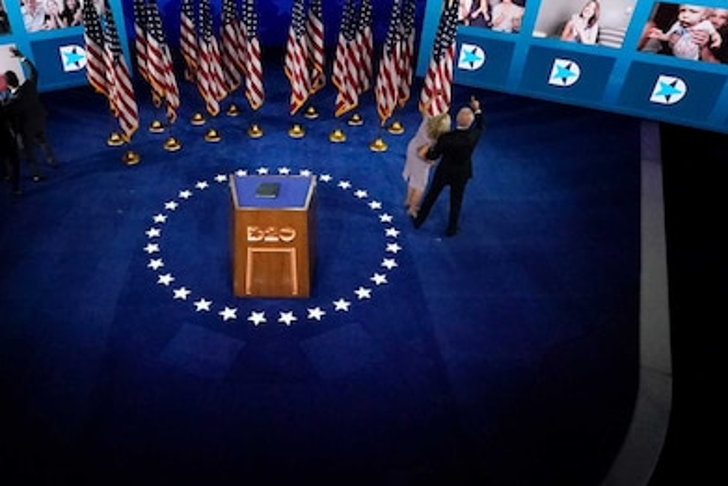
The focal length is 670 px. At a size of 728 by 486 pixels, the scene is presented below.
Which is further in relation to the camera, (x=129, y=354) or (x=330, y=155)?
(x=330, y=155)

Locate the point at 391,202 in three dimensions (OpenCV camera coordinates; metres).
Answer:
(0.31, -0.53, 8.69)

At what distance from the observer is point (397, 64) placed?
9.63 meters

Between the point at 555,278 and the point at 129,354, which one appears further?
the point at 555,278

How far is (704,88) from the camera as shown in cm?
1053

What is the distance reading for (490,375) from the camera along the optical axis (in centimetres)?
654

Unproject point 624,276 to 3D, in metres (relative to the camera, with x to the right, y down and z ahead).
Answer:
(2.78, 0.36, 7.84)

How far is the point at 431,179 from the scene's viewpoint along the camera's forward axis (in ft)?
28.3

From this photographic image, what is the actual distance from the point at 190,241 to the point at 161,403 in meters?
2.42

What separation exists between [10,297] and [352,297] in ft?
12.1

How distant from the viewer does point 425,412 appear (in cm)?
610

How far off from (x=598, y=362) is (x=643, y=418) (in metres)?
0.70

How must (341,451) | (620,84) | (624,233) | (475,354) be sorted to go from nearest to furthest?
(341,451) < (475,354) < (624,233) < (620,84)

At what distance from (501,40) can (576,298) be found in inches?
204

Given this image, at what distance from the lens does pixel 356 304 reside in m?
7.12

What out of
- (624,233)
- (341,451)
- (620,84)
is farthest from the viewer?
(620,84)

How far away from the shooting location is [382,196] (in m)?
8.78

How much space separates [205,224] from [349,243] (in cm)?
177

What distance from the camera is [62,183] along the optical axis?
27.7ft

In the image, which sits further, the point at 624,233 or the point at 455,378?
the point at 624,233

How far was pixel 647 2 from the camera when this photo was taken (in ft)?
33.3

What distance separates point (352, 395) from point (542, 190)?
440 centimetres

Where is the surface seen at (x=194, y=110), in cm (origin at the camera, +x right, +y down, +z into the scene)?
(-269, -209, 1017)
